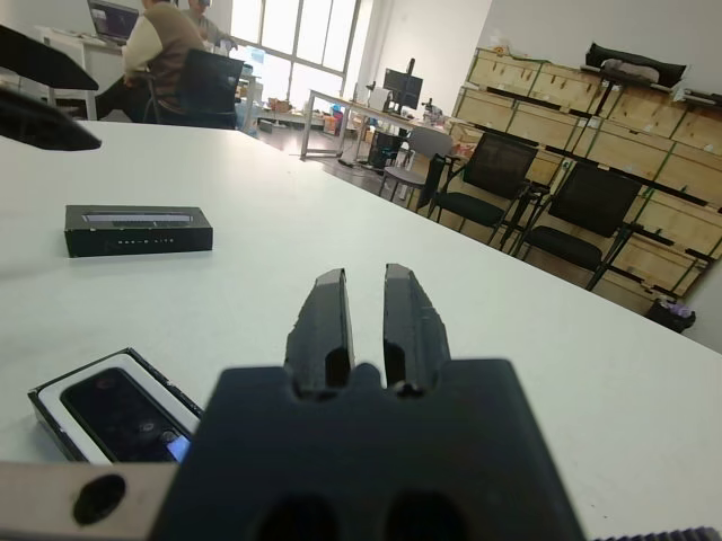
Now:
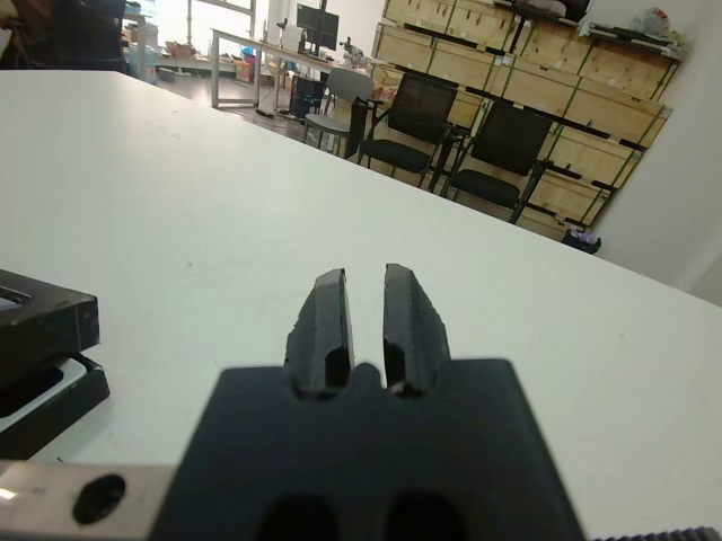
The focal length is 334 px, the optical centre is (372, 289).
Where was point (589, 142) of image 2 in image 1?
[683, 208]
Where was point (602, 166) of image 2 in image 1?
[698, 234]
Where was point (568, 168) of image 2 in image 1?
[658, 233]
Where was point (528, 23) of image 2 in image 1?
[617, 87]
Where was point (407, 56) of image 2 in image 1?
[487, 117]
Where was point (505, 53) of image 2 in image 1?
[592, 116]
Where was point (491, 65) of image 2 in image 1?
[574, 127]
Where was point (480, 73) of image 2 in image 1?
[562, 134]
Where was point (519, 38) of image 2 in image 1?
[606, 102]
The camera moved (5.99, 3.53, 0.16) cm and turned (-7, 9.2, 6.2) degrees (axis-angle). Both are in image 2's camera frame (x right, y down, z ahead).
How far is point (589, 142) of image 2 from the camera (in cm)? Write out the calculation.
Match in image 1: (683, 208)
Lens distortion: small
Without the rotation = (683, 208) rotated by (7, -9.2, -6.2) degrees = (594, 148)
Parallax in y = 148 - 142 = 6 px, too small to triangulate
Estimated depth ≈ 242.8 cm
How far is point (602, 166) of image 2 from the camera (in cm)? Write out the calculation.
Match in image 1: (698, 234)
Lens distortion: small
Without the rotation = (698, 234) rotated by (7, -9.2, -6.2) degrees = (606, 172)
Parallax in y = 172 - 166 = 6 px, too small to triangulate
Estimated depth ≈ 244.3 cm
